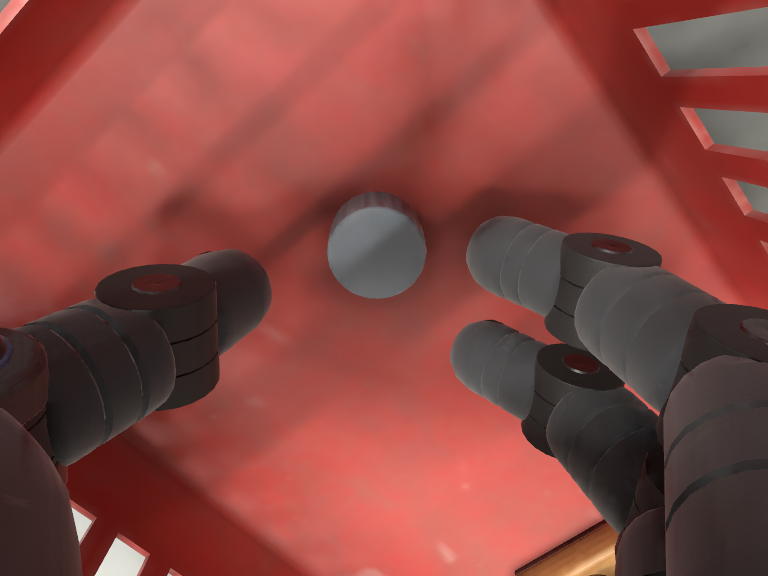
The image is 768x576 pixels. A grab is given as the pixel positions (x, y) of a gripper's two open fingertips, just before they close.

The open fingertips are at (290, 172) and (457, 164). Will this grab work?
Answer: No

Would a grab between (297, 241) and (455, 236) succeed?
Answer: Yes

